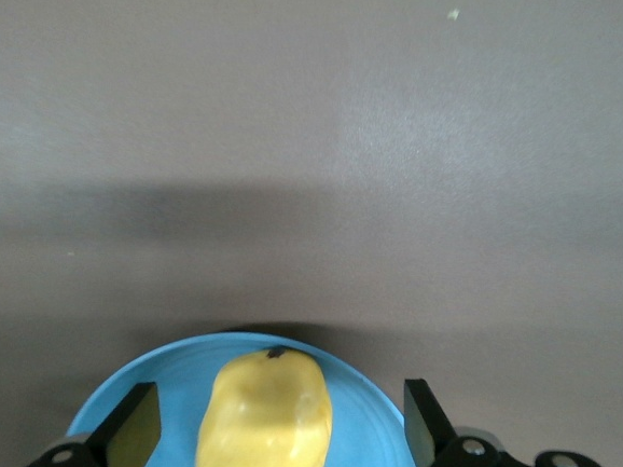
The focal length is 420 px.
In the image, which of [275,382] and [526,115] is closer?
[275,382]

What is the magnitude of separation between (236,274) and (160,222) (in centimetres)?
4.8

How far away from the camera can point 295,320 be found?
22.4 cm

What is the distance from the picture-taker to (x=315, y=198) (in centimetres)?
21.5

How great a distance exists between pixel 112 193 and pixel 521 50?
218 mm

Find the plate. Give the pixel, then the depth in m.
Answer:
(177, 388), 0.220 m

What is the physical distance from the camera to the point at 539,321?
0.721 ft

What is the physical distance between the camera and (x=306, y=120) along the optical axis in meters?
0.210

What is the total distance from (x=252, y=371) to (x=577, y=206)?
0.594ft

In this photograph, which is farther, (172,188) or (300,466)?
(172,188)

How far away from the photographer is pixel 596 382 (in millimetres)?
223

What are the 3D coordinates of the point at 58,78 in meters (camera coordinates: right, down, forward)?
(-0.128, -0.079, 0.210)

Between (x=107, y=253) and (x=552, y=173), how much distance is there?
23.5 centimetres

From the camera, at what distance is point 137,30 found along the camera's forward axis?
206 millimetres

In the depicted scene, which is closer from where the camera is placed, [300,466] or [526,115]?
[300,466]

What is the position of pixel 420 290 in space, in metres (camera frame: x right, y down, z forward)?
(0.058, 0.030, 0.219)

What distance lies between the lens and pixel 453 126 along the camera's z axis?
8.20 inches

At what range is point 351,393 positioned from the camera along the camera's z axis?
0.714ft

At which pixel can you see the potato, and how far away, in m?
(263, 425), 0.177 m
